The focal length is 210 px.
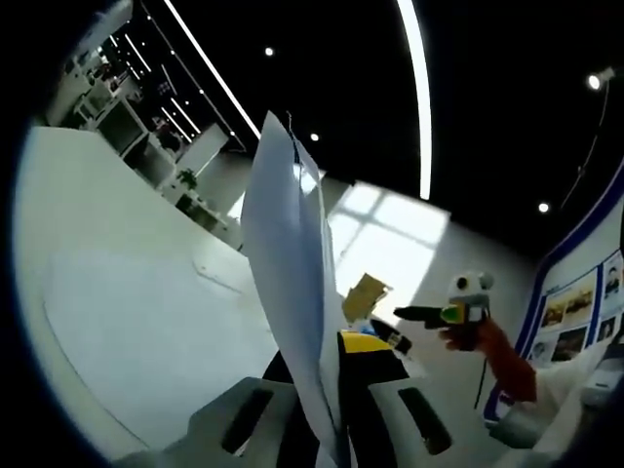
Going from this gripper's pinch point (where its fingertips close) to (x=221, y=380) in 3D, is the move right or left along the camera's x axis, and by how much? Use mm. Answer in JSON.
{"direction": "left", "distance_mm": 87}

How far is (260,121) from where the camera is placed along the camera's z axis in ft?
13.065

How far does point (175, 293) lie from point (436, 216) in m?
3.124

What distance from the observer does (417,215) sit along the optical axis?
285.8 cm

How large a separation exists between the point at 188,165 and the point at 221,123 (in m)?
1.456

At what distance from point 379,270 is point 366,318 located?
1.042m

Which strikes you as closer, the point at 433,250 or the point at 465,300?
the point at 465,300

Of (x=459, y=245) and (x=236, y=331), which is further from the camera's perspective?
(x=459, y=245)

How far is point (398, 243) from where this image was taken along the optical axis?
9.035 ft

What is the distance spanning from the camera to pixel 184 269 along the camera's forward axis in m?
0.277

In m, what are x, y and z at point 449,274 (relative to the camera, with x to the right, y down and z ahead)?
(1.533, 0.504, 2.292)

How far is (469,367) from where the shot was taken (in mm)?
1602

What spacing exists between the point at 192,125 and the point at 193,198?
458.0cm

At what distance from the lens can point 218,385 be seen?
0.364 ft

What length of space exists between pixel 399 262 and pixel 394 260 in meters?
0.072

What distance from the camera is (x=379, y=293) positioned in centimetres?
169.1

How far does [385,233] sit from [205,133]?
513.2 cm

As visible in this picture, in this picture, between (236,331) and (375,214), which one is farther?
(375,214)

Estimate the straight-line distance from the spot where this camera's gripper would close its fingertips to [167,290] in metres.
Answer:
0.198

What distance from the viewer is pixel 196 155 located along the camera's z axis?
4336 mm

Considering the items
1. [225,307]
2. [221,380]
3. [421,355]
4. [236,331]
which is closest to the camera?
[221,380]

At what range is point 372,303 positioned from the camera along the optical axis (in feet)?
5.494

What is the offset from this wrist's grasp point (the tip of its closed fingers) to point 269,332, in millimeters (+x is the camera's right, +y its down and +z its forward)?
(-101, 115, 185)

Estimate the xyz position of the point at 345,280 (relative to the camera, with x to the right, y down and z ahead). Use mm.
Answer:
(203, 610, 2735)

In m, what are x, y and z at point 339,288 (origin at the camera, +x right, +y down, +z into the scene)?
(0.123, 0.712, 2.707)

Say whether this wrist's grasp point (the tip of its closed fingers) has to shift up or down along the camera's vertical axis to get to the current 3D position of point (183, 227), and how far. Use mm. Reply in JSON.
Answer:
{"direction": "up", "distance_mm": 74}

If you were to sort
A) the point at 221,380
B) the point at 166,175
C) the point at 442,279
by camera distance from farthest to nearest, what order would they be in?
the point at 442,279 > the point at 166,175 > the point at 221,380
